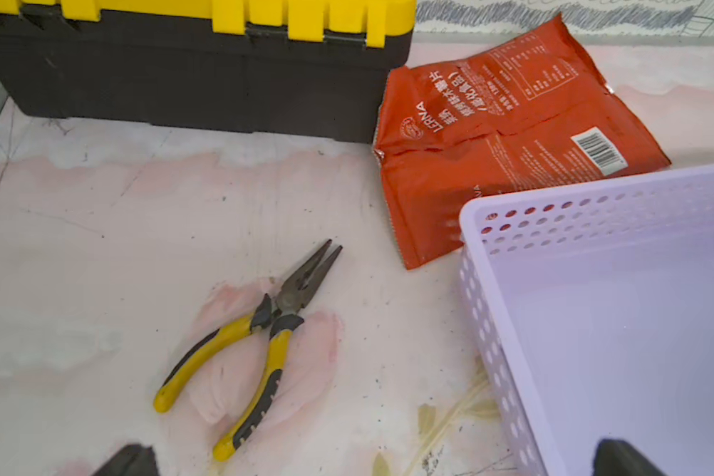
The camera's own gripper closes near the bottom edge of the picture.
Exercise: find the lateral displacement from the fingertips to the orange-red cassava chips bag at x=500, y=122. From here, 12.1 cm right.
How much does the wrist need to advance for the fingertips to be even with the orange-red cassava chips bag? The orange-red cassava chips bag: 38.3 cm.
